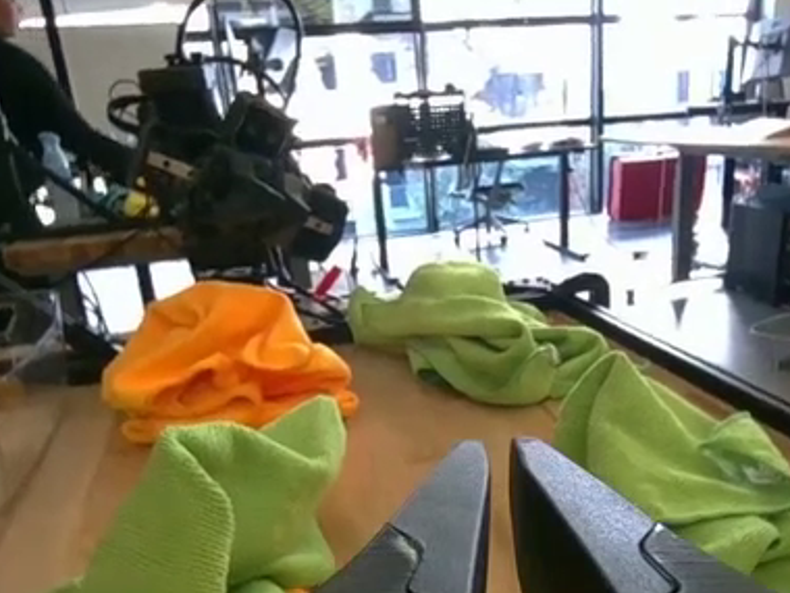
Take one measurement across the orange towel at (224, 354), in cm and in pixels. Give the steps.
Physical size ≈ 16.8 cm
Edges: (106, 371), (314, 343)
Apparent size = √((314 − 106)² + (371 − 343)²) = 210 px
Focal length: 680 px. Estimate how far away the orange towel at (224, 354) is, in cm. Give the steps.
Distance = focal length × physical size / apparent size = 680 × 16.8 / 210 = 54.4 cm
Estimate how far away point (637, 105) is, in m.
3.947
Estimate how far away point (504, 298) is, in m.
0.647
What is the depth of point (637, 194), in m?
4.799
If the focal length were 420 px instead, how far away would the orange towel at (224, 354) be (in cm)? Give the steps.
Distance = focal length × physical size / apparent size = 420 × 16.8 / 210 = 33.6 cm
